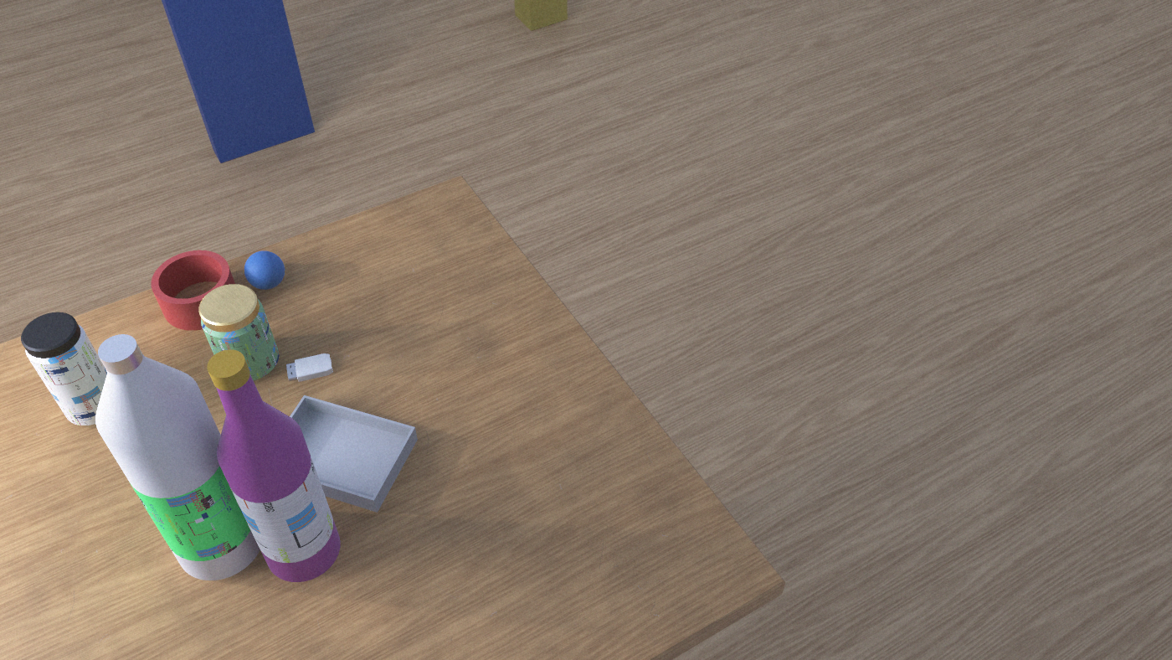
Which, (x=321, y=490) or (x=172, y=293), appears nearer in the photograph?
(x=321, y=490)

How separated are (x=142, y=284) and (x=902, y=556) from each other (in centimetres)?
173.5

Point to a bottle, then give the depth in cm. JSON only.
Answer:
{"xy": [272, 476], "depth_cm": 88.3}

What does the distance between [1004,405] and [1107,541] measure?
0.33 meters

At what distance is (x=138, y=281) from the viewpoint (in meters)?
2.30

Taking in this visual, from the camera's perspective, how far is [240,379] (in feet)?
2.69

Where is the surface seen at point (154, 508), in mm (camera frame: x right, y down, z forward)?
(-396, 164, 922)

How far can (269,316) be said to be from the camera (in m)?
1.26

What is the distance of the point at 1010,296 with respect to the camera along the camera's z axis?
7.460 ft

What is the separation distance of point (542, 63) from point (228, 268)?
1.80m

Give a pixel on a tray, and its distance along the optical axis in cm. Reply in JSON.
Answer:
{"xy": [353, 451], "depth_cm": 112.1}

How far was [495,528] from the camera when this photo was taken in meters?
1.06

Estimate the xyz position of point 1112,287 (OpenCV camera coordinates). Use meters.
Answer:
(1.201, -0.096, 2.292)

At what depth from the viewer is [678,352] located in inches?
85.12

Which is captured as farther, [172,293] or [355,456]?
[172,293]

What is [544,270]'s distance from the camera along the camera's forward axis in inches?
91.56

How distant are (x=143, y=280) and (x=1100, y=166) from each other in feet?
7.79

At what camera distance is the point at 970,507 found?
1.91m

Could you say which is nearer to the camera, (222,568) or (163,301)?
(222,568)
